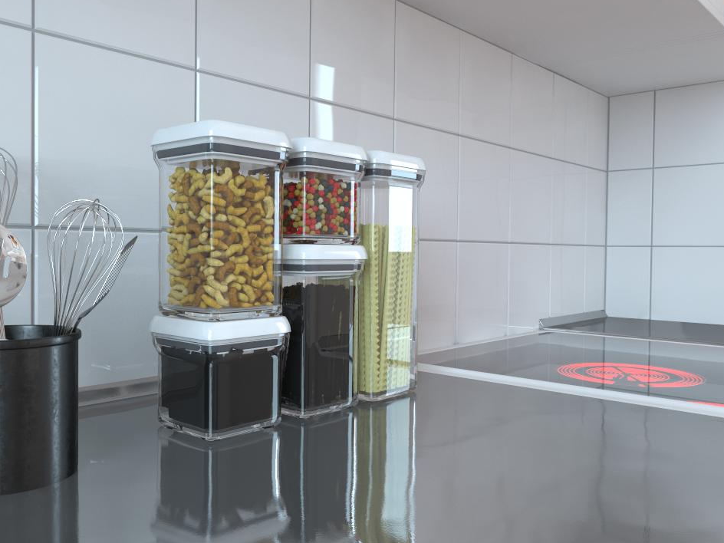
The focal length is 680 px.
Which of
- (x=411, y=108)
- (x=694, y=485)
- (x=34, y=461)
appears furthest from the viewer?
(x=411, y=108)

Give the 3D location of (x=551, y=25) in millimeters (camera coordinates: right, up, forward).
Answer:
(327, 424, 1184)

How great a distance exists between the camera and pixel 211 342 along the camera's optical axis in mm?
539

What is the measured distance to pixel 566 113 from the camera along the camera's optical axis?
1537 millimetres

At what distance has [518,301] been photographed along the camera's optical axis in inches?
54.5

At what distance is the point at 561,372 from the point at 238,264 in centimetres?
53

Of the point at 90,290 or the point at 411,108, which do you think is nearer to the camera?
the point at 90,290

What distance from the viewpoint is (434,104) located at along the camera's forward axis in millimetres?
1141

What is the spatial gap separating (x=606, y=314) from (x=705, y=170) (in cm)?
41

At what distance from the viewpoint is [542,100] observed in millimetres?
1445

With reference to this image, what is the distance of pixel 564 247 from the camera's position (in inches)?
60.9

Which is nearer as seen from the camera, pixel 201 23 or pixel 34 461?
pixel 34 461

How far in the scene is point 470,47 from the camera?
4.01 ft

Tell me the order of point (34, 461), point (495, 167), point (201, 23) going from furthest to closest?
point (495, 167) → point (201, 23) → point (34, 461)

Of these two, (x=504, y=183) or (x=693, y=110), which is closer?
(x=504, y=183)

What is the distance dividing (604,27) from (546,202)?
1.28 feet

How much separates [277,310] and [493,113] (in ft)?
2.74

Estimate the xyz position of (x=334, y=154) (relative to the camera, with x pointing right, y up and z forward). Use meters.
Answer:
(-0.03, 0.11, 0.64)

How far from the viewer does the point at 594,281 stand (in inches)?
66.4

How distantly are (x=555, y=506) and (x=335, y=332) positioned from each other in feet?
0.93

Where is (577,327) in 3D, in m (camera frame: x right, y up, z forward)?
(0.45, -0.12, 1.45)

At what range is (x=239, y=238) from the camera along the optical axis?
0.56 metres

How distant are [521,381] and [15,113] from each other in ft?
2.08
